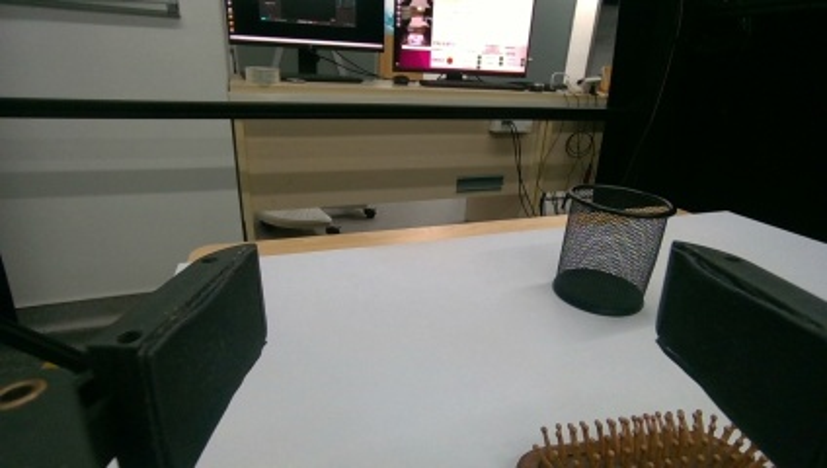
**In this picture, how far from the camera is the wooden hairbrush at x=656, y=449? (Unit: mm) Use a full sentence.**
Looking through the camera, the wooden hairbrush at x=656, y=449 is about 207 mm away.

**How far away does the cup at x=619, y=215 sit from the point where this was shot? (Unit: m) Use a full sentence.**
The distance between the lens and the cup at x=619, y=215 is 0.343 m.

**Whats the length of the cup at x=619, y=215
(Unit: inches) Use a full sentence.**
Physically, the cup at x=619, y=215 is about 5.0 in in length.

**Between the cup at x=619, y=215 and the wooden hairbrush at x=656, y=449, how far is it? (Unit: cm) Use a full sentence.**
The Euclidean distance from the wooden hairbrush at x=656, y=449 to the cup at x=619, y=215 measures 18.9 cm.

